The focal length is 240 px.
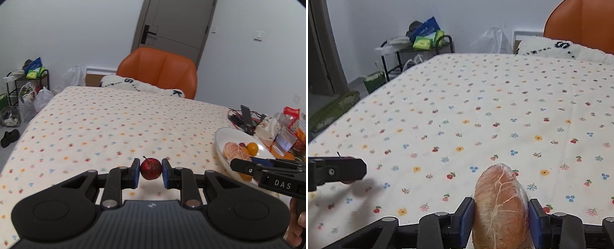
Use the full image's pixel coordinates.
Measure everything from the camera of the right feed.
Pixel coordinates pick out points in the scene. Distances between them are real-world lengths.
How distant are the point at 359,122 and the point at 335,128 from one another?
0.044 meters

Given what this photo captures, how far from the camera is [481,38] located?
151.0 cm

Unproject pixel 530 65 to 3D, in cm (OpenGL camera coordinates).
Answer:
(12.3, 10.8, -41.8)

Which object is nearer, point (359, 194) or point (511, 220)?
point (511, 220)

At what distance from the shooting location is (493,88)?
1.162ft

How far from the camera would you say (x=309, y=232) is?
179 mm

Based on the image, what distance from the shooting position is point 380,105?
373 mm

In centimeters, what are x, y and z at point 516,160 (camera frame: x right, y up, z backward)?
(5.1, -3.3, -21.8)

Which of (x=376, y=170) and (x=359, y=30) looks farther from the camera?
(x=359, y=30)

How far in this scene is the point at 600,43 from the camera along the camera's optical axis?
0.659m

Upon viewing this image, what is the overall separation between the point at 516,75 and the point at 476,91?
83 millimetres

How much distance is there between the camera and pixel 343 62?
2.515m

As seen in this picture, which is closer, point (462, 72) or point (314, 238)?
point (314, 238)

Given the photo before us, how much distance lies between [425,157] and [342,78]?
2728mm

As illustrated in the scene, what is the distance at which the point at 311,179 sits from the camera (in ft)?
0.456

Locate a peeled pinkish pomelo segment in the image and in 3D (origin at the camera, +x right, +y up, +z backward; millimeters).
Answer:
(500,214), at (20, -45, -117)

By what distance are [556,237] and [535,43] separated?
2.455 ft

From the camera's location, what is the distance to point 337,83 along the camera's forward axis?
2.589 m
